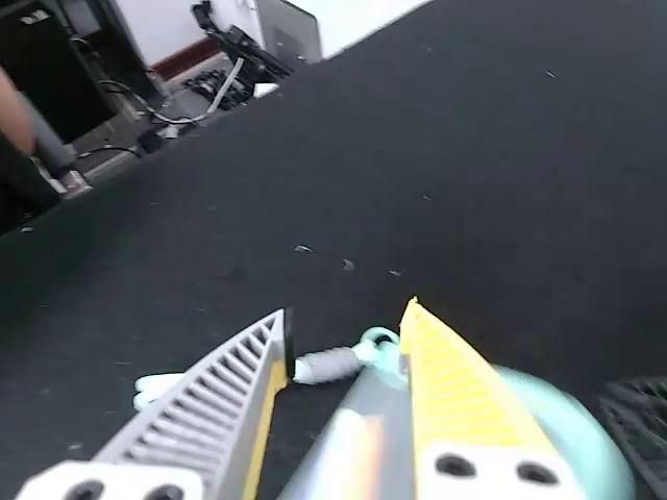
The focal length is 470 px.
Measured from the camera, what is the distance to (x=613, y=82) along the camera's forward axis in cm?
44.2

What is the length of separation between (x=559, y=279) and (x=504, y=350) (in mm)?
68

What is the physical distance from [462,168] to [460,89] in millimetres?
125

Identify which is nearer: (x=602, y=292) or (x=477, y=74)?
(x=602, y=292)

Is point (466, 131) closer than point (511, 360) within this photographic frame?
No

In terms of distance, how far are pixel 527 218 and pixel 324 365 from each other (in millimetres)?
195

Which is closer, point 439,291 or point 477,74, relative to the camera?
point 439,291

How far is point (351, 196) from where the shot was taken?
0.436 m

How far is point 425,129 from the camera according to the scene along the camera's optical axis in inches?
18.49

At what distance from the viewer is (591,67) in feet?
1.524

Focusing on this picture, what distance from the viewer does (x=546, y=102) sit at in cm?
44.9

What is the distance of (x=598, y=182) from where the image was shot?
1.223 ft

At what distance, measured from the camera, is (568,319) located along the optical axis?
1.019 ft

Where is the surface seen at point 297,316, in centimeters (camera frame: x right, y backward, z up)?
(-2.7, -36.8, -4.5)

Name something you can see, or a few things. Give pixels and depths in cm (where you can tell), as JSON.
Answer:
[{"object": "dark box", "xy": [42, 63]}, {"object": "red-brown strip", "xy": [172, 59]}, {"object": "black cloth", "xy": [500, 156], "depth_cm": 41.9}, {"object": "white wall", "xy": [156, 21]}]

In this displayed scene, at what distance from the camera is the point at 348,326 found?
1.151 ft

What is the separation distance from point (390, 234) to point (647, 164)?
20.8cm

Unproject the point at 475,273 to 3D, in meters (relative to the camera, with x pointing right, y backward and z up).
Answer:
(0.107, -0.350, -0.011)
